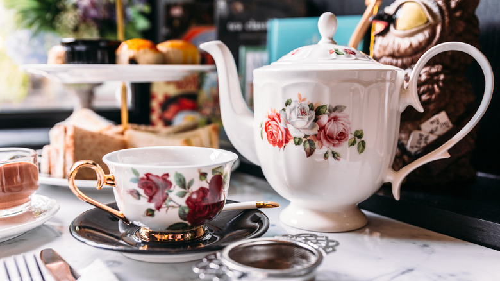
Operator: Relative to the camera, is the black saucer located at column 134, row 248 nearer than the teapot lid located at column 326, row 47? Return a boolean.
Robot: true
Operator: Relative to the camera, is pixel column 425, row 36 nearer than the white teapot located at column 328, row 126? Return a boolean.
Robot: false
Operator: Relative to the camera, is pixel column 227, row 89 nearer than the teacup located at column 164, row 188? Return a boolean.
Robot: false
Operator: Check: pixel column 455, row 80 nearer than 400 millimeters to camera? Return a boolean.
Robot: false
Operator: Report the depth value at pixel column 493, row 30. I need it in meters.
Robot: 0.700 meters
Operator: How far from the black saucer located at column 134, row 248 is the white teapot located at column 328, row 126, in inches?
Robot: 7.0 inches
